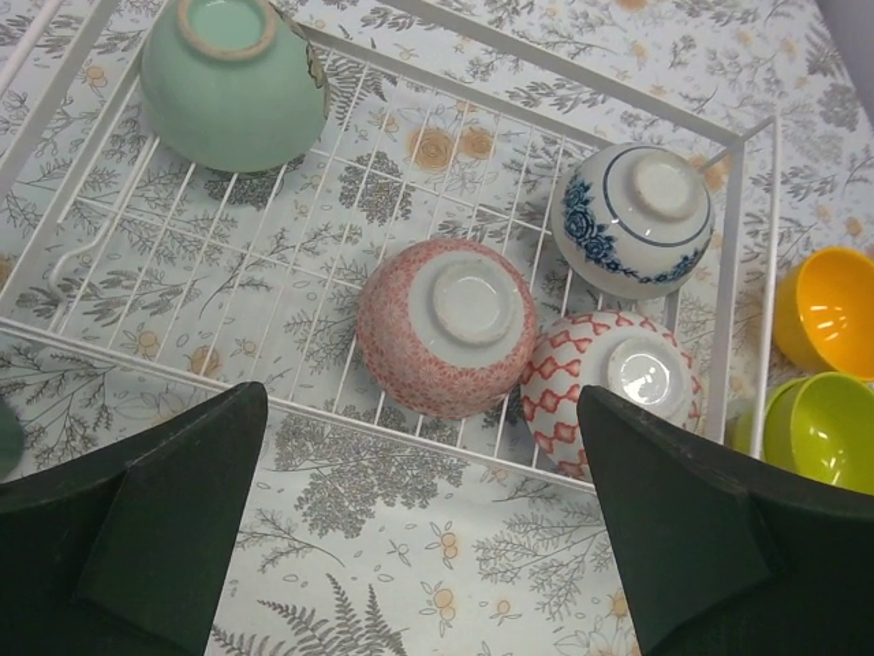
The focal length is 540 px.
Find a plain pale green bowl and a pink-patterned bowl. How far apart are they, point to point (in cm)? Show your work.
Plain pale green bowl: pixel (232, 75), depth ≈ 29.9 cm
Pink-patterned bowl: pixel (447, 324), depth ≈ 28.8 cm
Offset across the image ≈ 18.5 cm
Depth offset = 29.9 − 28.8 = 1.1 cm
Distance = √(offset across the image² + depth offset²) = √(18.5² + 1.1²) = 18.5 cm
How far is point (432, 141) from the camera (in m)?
0.434
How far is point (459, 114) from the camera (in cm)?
44.7
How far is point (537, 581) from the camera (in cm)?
36.8
